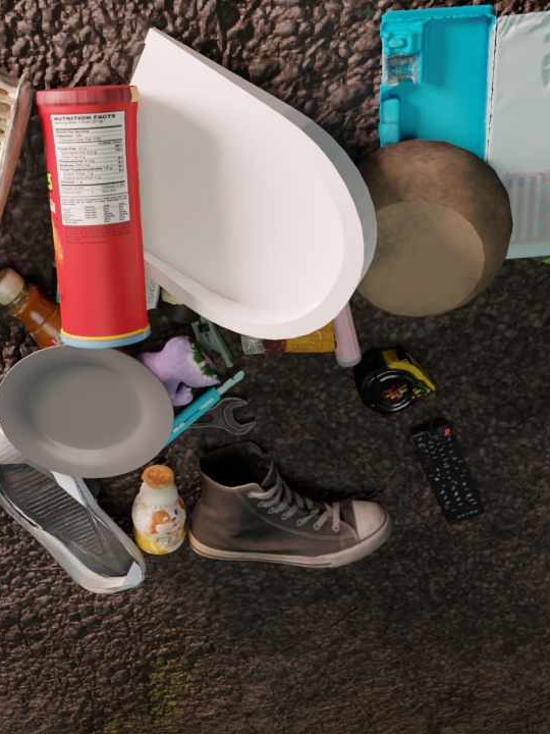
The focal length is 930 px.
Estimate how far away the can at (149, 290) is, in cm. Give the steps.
Edges: (53, 285), (160, 293)
Physical size across the line of sight ≈ 10.2 cm
Size in the image = √((160 - 53)² + (293 - 285)²) = 107 px
Depth = focal length · physical size / size in the image = 930 · 10.2 / 107 = 88.7 cm
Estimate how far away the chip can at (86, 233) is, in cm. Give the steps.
Edges: (86, 87), (99, 348)
Physical size across the line of sight ≈ 22.6 cm
Size in the image = √((99 - 86)² + (348 - 87)²) = 261 px
Depth = focal length · physical size / size in the image = 930 · 22.6 / 261 = 80.5 cm
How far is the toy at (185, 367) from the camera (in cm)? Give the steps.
Edges: (145, 352), (185, 405)
Physical size across the line of sight ≈ 6.8 cm
Size in the image = √((185 - 145)² + (405 - 352)²) = 66 px
Depth = focal length · physical size / size in the image = 930 · 6.8 / 66 = 95.8 cm
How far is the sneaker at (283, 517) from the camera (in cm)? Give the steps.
Edges: (193, 506), (391, 524)
Physical size across the line of sight ≈ 22.5 cm
Size in the image = √((391 - 193)² + (524 - 506)²) = 199 px
Depth = focal length · physical size / size in the image = 930 · 22.5 / 199 = 105.2 cm
